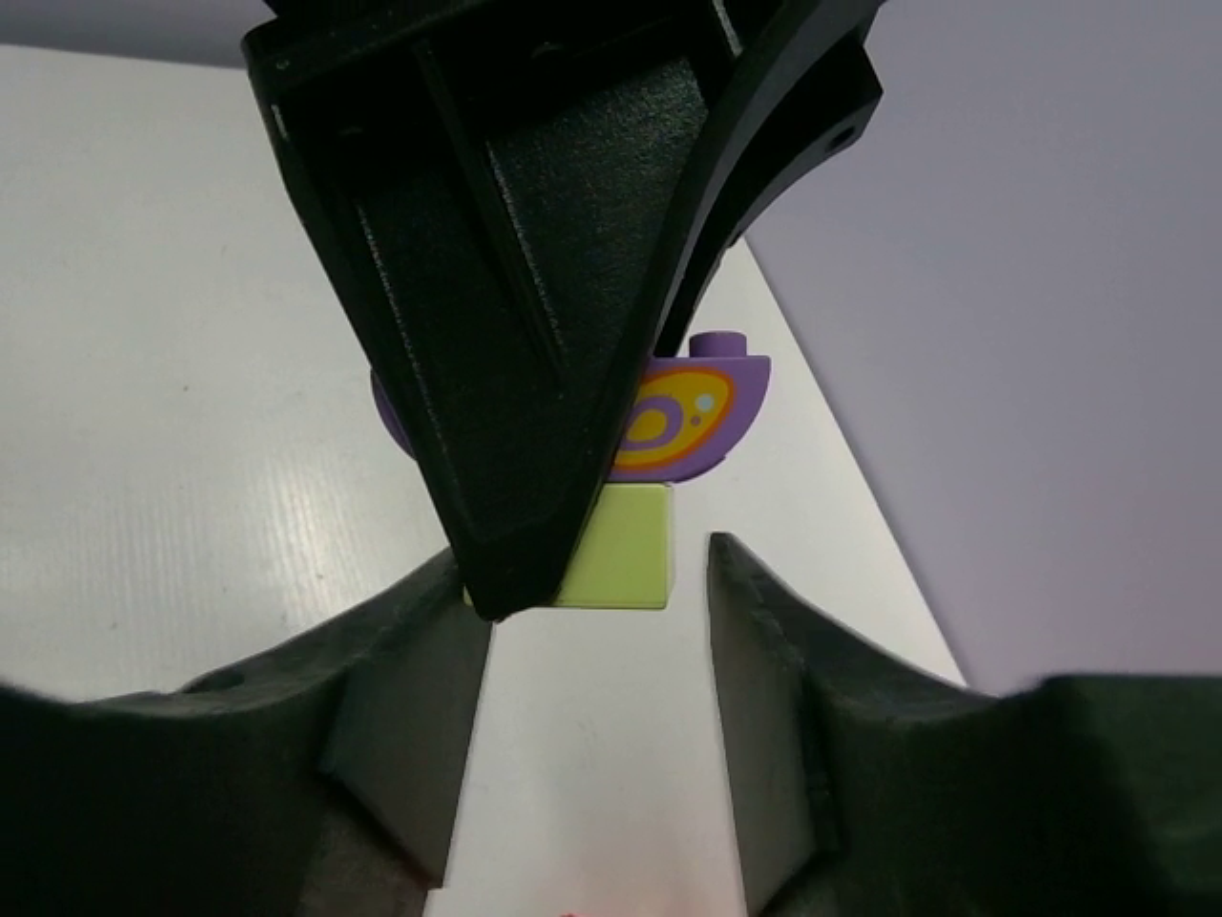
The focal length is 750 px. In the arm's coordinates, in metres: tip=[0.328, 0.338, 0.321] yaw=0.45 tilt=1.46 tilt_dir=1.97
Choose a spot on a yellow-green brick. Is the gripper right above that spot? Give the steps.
Yellow-green brick: pixel (615, 547)
Spot straight below the gripper: (599, 547)
Error right in the picture: about -0.010 m (as if seen from straight overhead; perspective puts the point's pixel right of the landing spot)
Error up in the picture: about -0.015 m
Picture right, in the arm's axes = (cos(yaw), sin(yaw)) = (cos(0.45), sin(0.45)) = (0.900, 0.435)
Picture up, in the arm's axes = (-sin(yaw), cos(yaw)) = (-0.435, 0.900)
Move = error right * picture right + error up * picture up = -0.010 * (0.900, 0.435) + (-0.015) * (-0.435, 0.900) = (-0.002, -0.018) m
Goal = tip + move = (0.328, 0.338) + (-0.002, -0.018) = (0.326, 0.320) m
Length of the move = sqrt((-0.002)^2 + (-0.018)^2) = 0.018 m
Lined up (within 0.02 m)? 0.018 < 0.02, so yes
